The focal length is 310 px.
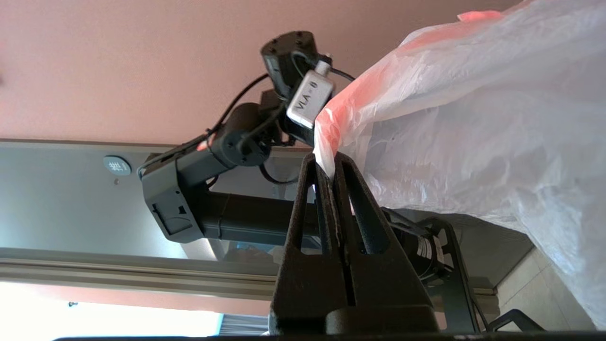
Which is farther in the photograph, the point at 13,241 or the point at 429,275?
the point at 13,241

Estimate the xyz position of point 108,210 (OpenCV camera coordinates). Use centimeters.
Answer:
(-54.8, 10.3, 81.9)

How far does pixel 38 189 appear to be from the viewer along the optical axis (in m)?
0.77

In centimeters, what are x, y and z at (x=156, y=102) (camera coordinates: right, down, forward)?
(-27.3, -12.8, 54.4)

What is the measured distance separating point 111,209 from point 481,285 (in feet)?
4.21

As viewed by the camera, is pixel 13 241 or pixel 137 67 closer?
pixel 137 67

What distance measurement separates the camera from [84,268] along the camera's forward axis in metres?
1.03

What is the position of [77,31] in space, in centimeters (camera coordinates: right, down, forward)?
(-35.8, -22.1, 46.1)

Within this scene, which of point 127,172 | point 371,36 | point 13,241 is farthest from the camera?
point 13,241

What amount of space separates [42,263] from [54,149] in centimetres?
64.6

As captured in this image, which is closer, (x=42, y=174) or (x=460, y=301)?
(x=460, y=301)

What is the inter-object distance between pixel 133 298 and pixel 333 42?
1.12 metres

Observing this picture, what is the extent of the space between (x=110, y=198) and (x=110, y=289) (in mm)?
445

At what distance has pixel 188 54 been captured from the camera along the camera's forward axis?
477 mm

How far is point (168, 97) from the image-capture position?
0.54m

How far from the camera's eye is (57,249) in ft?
3.31

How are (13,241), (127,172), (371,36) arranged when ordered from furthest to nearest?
(13,241)
(127,172)
(371,36)

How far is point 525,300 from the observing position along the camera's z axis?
0.98 metres

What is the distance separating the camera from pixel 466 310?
483 mm

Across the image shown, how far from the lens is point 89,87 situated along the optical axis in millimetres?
530

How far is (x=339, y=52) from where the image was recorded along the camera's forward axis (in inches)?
18.23

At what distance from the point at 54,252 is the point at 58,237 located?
0.13 metres

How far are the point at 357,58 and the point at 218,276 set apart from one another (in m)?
0.86
